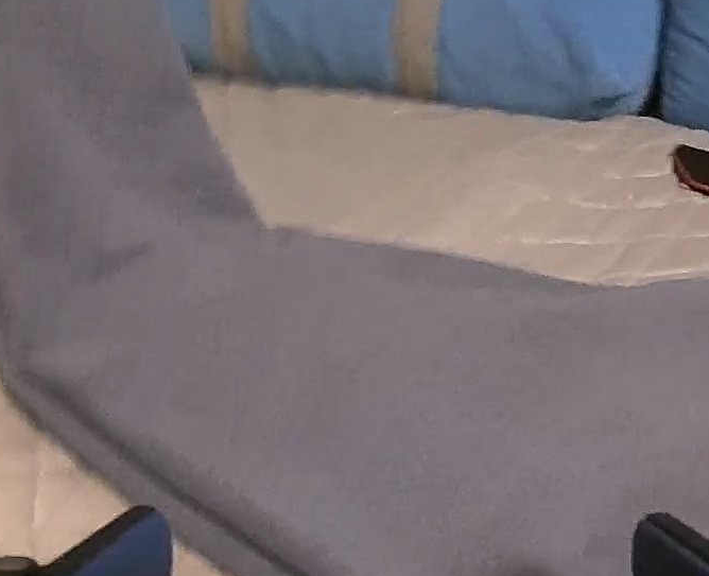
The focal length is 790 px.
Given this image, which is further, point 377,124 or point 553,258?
point 377,124

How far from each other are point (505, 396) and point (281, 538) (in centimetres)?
9.2

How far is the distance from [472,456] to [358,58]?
1.768 ft

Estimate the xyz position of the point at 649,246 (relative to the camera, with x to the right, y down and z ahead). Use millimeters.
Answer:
(164, -25, 423)

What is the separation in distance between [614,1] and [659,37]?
0.047 m

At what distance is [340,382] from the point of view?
273 millimetres

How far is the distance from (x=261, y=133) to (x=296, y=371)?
417mm

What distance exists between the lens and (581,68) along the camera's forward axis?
0.597 m

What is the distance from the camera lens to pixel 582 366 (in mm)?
270

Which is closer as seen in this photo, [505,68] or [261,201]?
[261,201]

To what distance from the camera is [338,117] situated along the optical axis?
0.674m

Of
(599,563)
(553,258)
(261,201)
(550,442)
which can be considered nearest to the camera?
(599,563)

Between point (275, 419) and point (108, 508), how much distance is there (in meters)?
0.065

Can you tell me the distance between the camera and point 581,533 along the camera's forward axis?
0.682ft

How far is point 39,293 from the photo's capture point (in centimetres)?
31.6

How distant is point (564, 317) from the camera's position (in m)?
0.291

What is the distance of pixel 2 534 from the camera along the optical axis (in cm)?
24.4

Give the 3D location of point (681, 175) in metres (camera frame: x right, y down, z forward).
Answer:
(0.217, -0.077, 0.493)

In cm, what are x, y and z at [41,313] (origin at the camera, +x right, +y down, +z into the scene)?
(-13.1, 0.9, 31.4)

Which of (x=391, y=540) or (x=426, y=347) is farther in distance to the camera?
(x=426, y=347)

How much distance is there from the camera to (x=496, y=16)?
62.3 centimetres

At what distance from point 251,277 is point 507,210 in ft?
0.590

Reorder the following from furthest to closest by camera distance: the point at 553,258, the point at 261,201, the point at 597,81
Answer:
the point at 597,81
the point at 261,201
the point at 553,258
